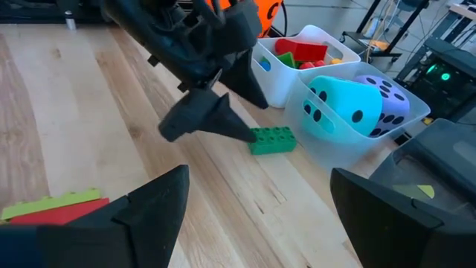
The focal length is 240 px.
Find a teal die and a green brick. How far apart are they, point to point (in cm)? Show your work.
Teal die: at (352, 97), depth ≈ 31.5 cm
Green brick: at (275, 138), depth ≈ 33.4 cm
Gap in the image plane ≈ 11.2 cm
Depth gap = 33.4 − 31.5 = 1.9 cm
Straight-line distance = √(gap in the image plane² + depth gap²) = √(11.2² + 1.9²) = 11.4 cm
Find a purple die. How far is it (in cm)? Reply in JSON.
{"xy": [396, 109], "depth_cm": 34.8}
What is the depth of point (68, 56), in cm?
36.8
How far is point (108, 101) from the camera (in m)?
0.33
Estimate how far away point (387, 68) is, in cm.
296.7
